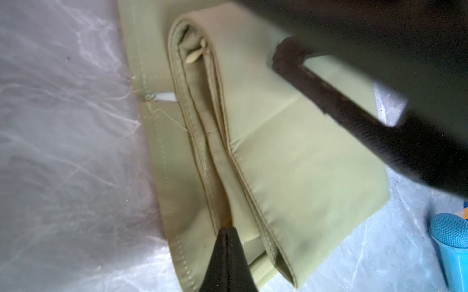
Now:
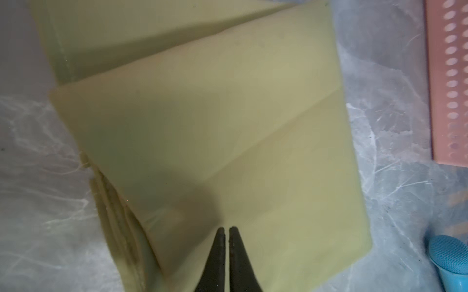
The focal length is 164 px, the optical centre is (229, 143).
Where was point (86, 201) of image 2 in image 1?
[138, 123]
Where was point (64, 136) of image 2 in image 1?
[123, 57]
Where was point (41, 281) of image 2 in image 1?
[94, 195]
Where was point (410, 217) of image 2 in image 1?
[415, 194]
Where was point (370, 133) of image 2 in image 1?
[381, 106]
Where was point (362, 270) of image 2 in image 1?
[374, 239]
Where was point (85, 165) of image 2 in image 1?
[139, 87]
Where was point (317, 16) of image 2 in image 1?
out of view
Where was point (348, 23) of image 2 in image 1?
hidden
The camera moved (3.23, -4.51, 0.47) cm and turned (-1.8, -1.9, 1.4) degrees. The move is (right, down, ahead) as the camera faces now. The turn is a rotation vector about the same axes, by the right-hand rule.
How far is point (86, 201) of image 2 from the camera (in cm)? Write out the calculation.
Same point in image 1: (138, 123)
Lens distortion: small
Without the rotation = (138, 123) rotated by (1.8, 1.9, -1.4) degrees = (144, 120)
Parallax in y = 120 - 201 = -81 px
Pixels from centre = 120 - 143 = -23 px
Depth = (focal length · move down - pixels from centre · move ahead) / parallax = (164 · (-4.51) - (-23) · 0.47) / (-81) = (-739.64 - (-10.81)) / (-81) = -728.83 / (-81) = 9.0 cm
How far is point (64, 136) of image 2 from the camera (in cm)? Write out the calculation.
Same point in image 1: (123, 57)
Lens distortion: small, but non-square pixels can throw off triangulation
Estimated depth ≈ 9.2 cm
